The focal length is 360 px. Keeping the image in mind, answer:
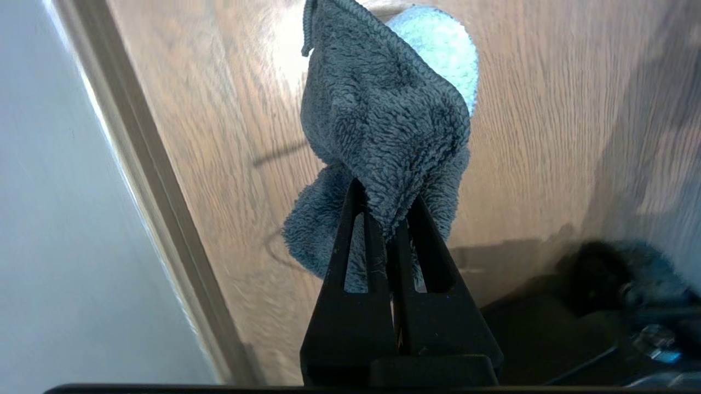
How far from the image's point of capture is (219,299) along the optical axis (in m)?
0.59

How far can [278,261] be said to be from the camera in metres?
0.57

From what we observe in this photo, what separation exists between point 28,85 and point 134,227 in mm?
180

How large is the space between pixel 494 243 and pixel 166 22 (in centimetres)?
54.0

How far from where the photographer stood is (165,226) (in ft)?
1.57

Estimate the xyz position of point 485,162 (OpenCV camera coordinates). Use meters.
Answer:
(0.186, -0.053, 0.501)

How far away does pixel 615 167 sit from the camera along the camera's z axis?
50.2 cm

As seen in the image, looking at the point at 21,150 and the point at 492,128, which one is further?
the point at 492,128

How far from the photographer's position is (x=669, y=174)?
0.50 meters

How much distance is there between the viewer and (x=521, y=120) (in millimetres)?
477

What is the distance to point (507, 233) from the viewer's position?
1.793ft

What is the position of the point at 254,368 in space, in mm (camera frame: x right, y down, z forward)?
(-180, 308, 658)

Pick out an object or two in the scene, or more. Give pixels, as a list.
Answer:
- cloth (383,115)

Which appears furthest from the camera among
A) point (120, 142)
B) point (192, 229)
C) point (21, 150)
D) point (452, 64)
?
point (192, 229)

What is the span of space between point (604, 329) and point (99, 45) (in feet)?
2.16

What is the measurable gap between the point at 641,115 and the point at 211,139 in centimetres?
57.5

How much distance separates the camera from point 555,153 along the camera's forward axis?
0.49 m

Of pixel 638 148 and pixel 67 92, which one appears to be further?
pixel 638 148
